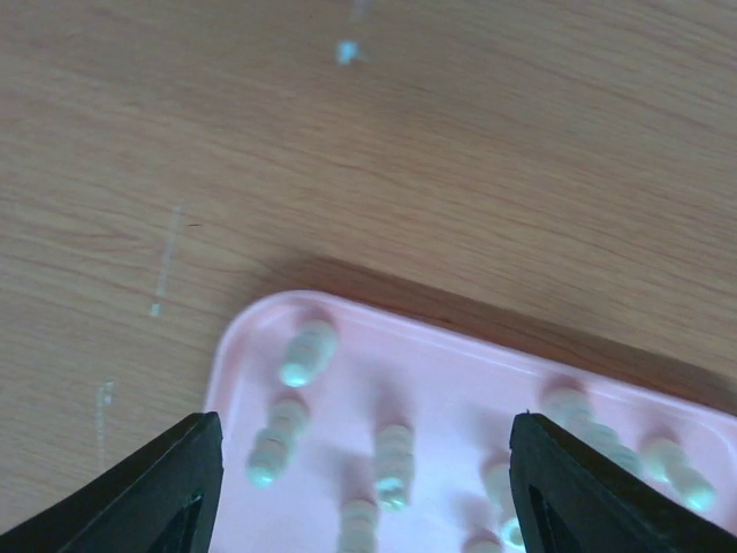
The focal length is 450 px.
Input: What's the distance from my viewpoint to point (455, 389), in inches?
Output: Estimated at 7.0 inches.
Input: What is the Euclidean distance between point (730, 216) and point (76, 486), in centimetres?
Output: Around 29.2 centimetres, point to point.
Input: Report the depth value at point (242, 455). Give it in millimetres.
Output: About 190 millimetres.
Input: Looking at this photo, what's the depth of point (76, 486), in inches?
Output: The depth is 8.0 inches.
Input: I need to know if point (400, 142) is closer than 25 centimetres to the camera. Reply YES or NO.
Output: YES.
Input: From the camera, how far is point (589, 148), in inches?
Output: Estimated at 6.4 inches.
